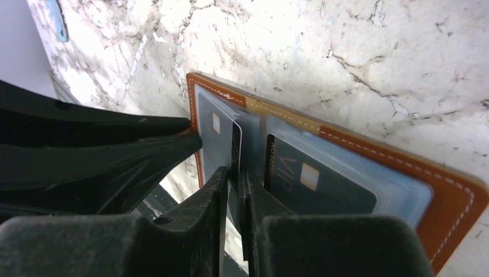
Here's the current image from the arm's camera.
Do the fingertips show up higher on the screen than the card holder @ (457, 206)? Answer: Yes.
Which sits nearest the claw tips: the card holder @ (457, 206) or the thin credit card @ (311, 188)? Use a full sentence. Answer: Comparing distances from the fingertips to the card holder @ (457, 206) and to the thin credit card @ (311, 188), the shorter one belongs to the thin credit card.
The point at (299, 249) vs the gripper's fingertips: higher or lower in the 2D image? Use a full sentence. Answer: The point at (299, 249) is lower in the 2D image.
